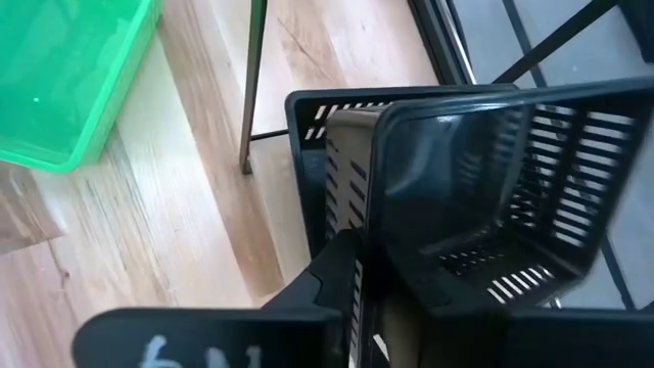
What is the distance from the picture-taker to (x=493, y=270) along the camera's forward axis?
0.18 m

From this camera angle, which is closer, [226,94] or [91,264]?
[91,264]

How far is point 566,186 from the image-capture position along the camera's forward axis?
17.6cm

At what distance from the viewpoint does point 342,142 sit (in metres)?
0.10

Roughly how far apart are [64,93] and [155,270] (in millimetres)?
129

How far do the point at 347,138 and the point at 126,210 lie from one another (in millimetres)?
179

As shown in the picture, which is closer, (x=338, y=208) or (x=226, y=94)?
(x=338, y=208)

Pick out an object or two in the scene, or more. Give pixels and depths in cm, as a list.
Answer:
- thin black shelf rod [250,93]: 15.5 cm
- black basket [480,174]: 18.7 cm

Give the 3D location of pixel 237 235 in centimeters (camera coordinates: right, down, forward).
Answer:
(-6.4, 3.5, 23.3)

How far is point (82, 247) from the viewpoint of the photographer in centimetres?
20.2

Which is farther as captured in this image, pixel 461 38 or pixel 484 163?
pixel 461 38

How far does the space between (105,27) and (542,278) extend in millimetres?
315

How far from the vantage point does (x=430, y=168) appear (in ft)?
0.56

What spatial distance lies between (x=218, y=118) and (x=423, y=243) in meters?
0.17

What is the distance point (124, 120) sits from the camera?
222mm

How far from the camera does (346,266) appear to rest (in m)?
0.08

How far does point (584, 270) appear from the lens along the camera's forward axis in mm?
173

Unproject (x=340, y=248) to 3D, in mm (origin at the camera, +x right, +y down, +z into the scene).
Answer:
(3, 16, 86)
